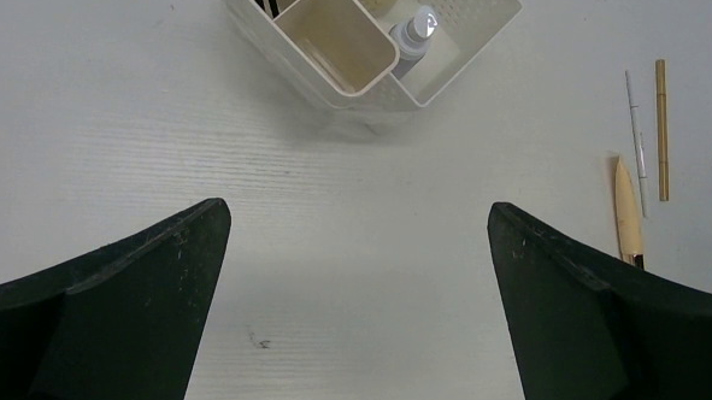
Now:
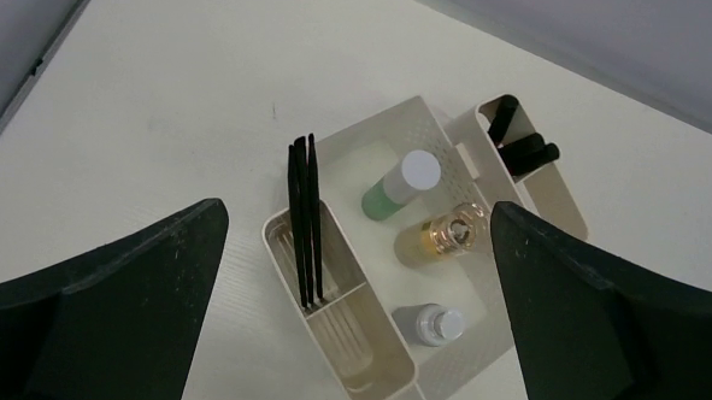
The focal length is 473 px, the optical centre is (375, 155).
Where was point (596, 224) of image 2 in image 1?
out of view
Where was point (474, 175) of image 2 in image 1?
out of view
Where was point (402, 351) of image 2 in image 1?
[380, 40]
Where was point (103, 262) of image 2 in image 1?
on the gripper
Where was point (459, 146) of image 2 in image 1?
out of view
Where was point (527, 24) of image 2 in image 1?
out of view
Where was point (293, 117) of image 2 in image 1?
out of view
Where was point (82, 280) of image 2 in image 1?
on the gripper
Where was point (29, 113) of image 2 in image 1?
out of view
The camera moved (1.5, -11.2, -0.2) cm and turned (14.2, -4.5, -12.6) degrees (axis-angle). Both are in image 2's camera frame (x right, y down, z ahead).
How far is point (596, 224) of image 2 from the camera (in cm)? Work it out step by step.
Same point in image 1: out of view, so can't triangulate
Estimated depth: about 50.1 cm
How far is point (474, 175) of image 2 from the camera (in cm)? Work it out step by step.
Same point in image 1: out of view, so can't triangulate
Estimated depth: about 35.3 cm
